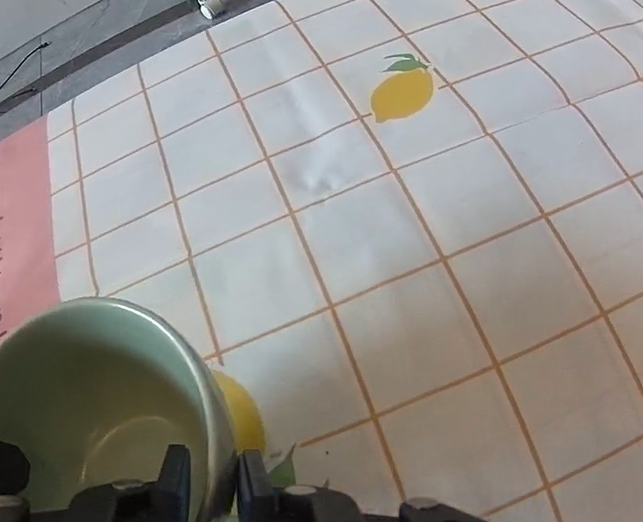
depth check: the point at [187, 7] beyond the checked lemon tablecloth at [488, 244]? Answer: yep
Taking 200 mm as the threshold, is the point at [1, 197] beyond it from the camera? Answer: yep
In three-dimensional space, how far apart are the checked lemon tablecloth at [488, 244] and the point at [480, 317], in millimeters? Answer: 31
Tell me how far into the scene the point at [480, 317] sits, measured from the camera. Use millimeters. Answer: 205
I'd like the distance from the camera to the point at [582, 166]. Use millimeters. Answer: 227
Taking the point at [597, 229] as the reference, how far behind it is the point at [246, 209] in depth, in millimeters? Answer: 39
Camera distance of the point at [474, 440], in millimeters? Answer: 183
